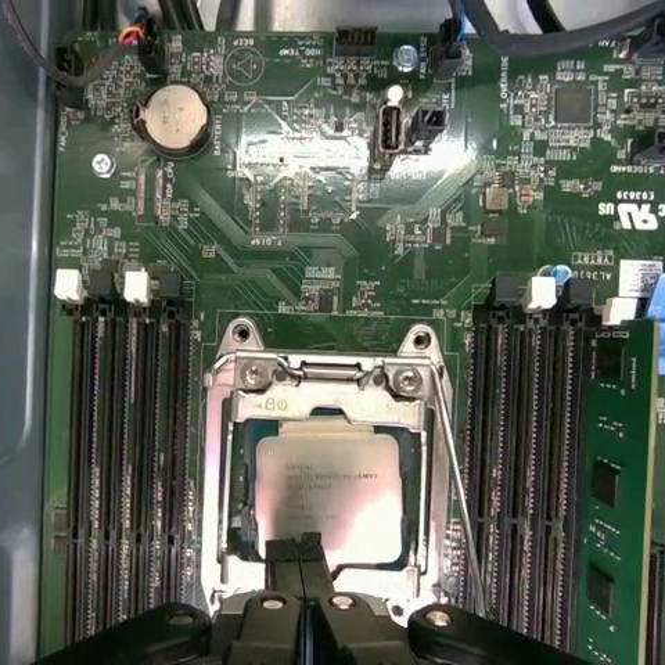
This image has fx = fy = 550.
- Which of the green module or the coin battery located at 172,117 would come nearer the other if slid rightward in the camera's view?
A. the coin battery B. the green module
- A
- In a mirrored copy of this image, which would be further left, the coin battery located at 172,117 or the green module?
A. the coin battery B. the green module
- B
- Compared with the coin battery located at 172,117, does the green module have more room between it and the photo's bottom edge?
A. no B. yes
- A
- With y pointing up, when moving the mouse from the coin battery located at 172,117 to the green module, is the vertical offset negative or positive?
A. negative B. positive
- A
